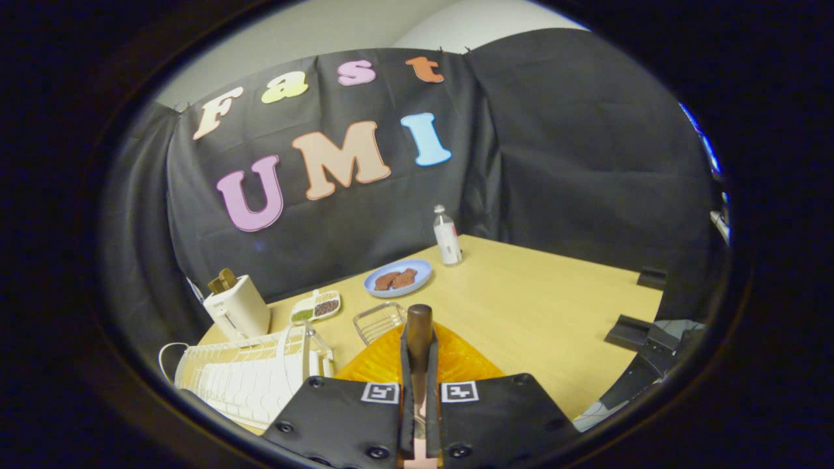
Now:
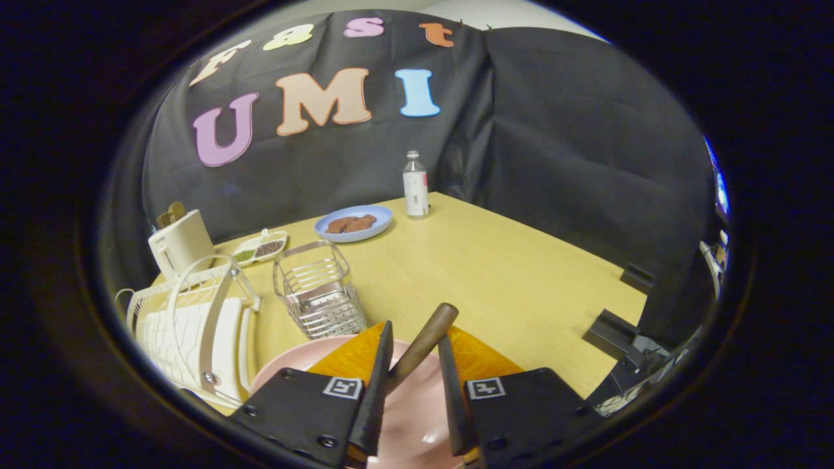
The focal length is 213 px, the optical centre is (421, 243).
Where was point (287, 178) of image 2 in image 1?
[325, 239]
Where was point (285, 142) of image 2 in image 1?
[316, 205]
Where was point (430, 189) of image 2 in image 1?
[459, 234]
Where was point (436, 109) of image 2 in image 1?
[448, 154]
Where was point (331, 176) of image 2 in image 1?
[366, 233]
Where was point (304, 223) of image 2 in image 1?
[351, 282]
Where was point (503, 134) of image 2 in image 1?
[512, 164]
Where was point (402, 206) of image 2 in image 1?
[438, 256]
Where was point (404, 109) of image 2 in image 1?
[419, 159]
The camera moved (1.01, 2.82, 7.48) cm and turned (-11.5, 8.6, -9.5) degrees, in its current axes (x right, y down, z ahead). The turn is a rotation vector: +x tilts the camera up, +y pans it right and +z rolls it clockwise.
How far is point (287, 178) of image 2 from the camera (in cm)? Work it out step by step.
Same point in image 1: (325, 239)
Lens distortion: too large to triangulate
Estimated depth ≈ 64.0 cm
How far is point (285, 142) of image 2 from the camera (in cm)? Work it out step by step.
Same point in image 1: (316, 205)
Lens distortion: too large to triangulate
Estimated depth ≈ 57.1 cm
